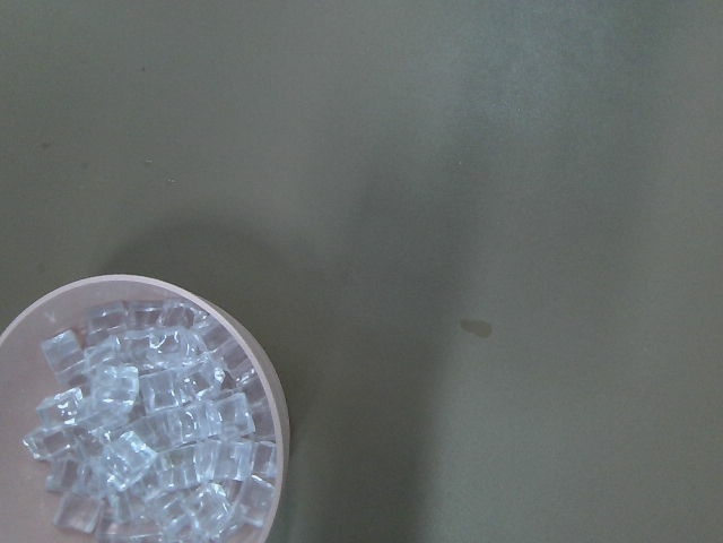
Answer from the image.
i need the depth for the surface at (398, 438)
Use millimeters.
Roughly 367 millimeters.

Give me the range from the camera to the surface at (623, 227). Use millimeters.
Estimated at 348 millimeters.

What's the z-distance of the surface at (702, 247) from the camera? Use millimeters.
Estimated at 340 millimeters.

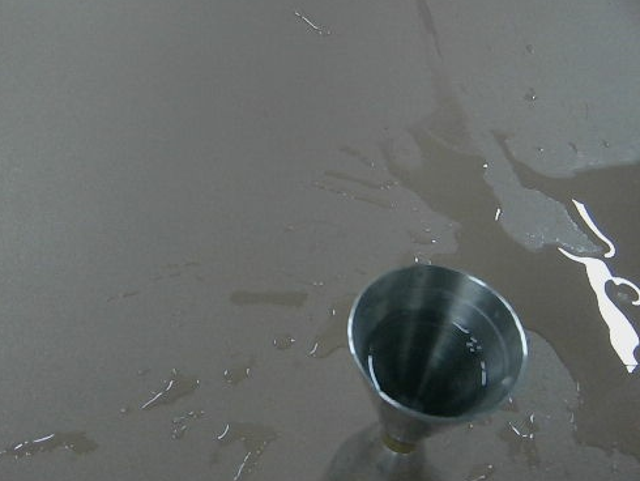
i need the depth for the surface at (634, 194)
Use millimeters.
Roughly 363 millimeters.

Give me the range from the camera to the surface at (580, 301). Use millimeters.
Estimated at 313 millimeters.

What's the z-distance of the surface at (186, 369) from the camera? Use millimeters.
Estimated at 275 millimeters.

